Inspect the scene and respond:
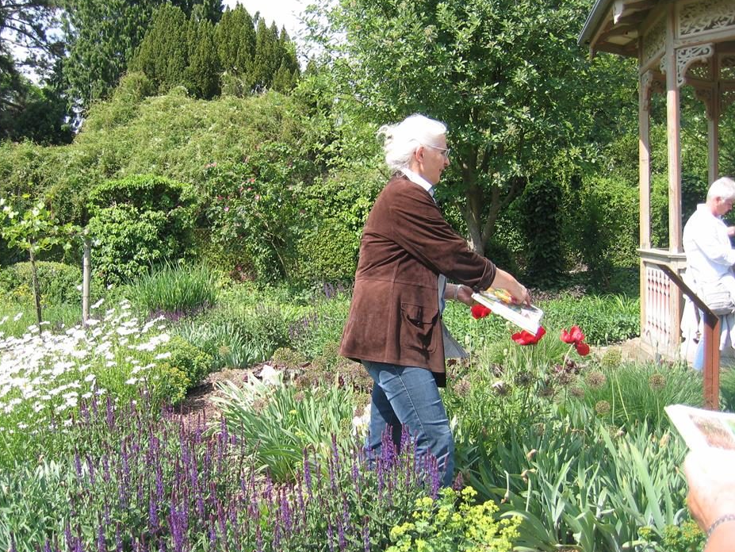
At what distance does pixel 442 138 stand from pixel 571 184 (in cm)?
993

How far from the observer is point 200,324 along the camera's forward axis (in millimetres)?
7656

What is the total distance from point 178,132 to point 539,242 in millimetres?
8692

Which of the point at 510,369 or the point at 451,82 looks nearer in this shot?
the point at 510,369

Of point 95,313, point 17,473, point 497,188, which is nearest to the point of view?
point 17,473

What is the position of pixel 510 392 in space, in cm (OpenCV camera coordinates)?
(78, 64, 397)

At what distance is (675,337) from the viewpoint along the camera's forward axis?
6.50 meters

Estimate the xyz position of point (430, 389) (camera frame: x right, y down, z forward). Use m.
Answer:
(0.24, 0.43, 2.77)

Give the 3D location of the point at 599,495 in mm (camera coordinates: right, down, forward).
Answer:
(941, 891, 2958)

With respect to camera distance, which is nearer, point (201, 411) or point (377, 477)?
point (377, 477)

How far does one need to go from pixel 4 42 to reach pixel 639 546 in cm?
2896

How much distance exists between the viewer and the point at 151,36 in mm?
23704

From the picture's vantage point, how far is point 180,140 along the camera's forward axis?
15.7 m

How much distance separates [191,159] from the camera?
14.3 metres

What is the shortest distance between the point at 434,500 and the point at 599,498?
72 centimetres

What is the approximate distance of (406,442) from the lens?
2.71 m

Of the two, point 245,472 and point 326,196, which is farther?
point 326,196

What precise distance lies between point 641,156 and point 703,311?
4.88 m

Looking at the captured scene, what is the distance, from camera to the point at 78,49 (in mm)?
26720

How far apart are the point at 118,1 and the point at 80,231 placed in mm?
22976

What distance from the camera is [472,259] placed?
2758 mm

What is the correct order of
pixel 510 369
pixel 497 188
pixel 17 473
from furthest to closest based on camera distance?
pixel 497 188
pixel 510 369
pixel 17 473

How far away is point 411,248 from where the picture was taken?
2.78m
